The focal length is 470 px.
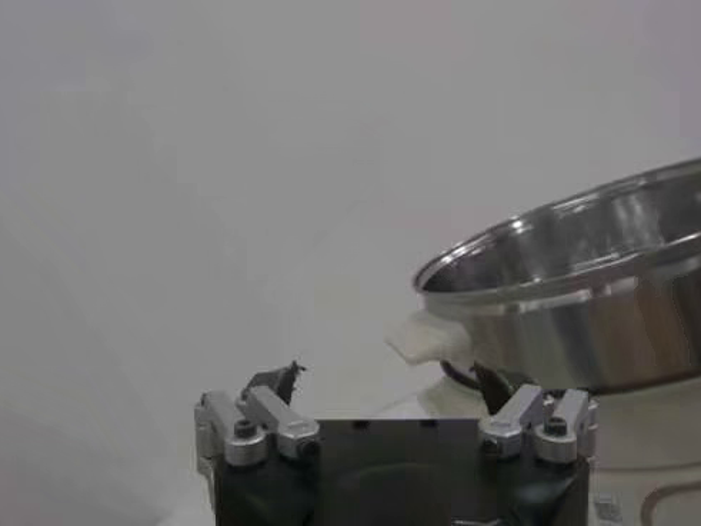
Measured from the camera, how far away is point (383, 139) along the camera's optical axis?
679mm

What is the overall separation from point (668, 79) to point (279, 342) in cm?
78.3

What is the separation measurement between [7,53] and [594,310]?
68.8 cm

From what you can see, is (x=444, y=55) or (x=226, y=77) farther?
(x=444, y=55)

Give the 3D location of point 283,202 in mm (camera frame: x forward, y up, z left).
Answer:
(653, 84, 92)

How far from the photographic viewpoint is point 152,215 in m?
0.616

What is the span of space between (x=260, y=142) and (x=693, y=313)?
533 mm

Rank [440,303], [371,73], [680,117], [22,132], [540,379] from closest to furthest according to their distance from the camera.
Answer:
[540,379] < [440,303] < [22,132] < [371,73] < [680,117]

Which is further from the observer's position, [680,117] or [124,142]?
[680,117]

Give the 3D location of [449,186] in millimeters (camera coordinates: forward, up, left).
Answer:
(706, 115, -149)

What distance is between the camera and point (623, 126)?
0.769 meters

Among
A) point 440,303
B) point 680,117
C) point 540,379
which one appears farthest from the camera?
point 680,117

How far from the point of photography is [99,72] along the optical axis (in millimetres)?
591

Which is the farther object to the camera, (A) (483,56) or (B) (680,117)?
(B) (680,117)

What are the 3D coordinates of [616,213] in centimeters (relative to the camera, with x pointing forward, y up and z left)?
(45.8, 4.9, -26.4)

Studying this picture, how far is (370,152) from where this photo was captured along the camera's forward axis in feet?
2.217

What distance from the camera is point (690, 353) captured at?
25.6cm

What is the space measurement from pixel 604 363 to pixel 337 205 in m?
0.455

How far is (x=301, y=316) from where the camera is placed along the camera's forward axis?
0.670m

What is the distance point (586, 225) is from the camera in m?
0.470

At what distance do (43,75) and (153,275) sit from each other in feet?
0.901

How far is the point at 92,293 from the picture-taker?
1.991ft

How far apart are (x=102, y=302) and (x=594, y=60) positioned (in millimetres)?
824
